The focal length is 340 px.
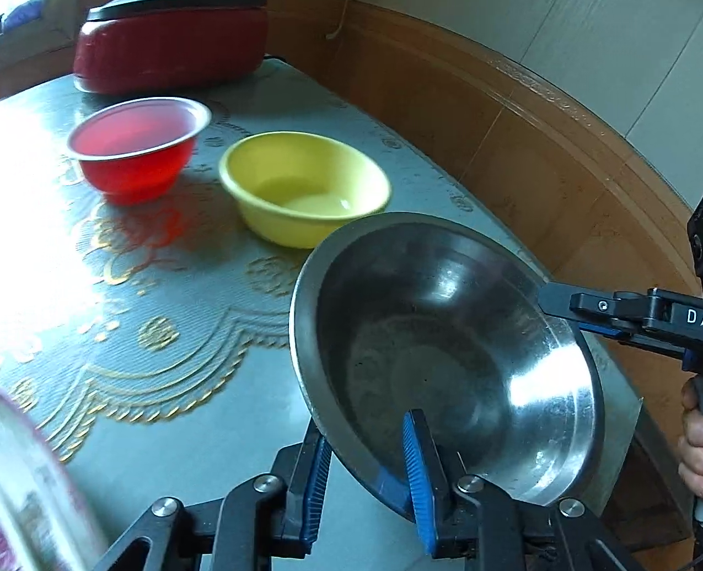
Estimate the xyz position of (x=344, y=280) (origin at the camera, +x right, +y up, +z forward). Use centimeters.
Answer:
(-0.3, 0.2, 15.7)

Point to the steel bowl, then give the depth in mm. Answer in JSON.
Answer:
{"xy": [446, 353], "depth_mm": 185}

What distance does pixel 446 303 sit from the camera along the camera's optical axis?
7.68 inches

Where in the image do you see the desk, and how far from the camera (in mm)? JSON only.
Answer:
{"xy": [192, 363], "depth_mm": 153}

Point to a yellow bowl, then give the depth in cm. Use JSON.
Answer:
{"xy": [306, 196], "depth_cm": 25.8}

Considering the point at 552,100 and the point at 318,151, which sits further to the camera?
the point at 552,100

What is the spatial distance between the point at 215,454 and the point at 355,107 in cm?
47.6

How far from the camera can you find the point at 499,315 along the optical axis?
0.19m

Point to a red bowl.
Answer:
(134,148)

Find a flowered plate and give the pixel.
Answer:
(10, 496)

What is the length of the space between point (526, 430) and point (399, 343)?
8.8 cm

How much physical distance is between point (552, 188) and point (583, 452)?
0.91 metres

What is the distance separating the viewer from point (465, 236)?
190mm

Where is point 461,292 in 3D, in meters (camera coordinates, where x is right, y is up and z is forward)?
(0.066, -0.004, 0.195)

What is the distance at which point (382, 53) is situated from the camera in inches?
43.42

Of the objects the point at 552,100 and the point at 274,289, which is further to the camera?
the point at 552,100

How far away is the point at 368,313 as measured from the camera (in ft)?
0.57

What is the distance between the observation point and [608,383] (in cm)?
23.4

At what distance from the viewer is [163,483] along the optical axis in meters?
0.11

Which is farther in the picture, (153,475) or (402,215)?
(402,215)

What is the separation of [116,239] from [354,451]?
0.663 ft

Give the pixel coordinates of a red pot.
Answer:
[170, 41]

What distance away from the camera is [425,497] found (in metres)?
0.07
